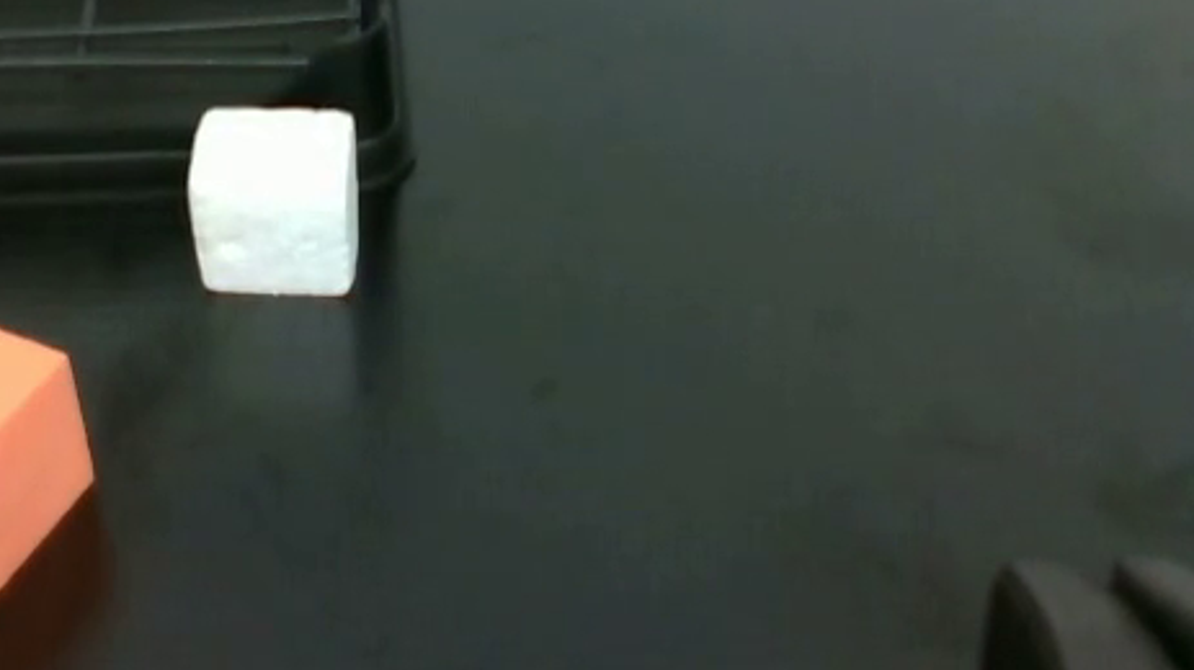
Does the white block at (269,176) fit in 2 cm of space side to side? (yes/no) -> no
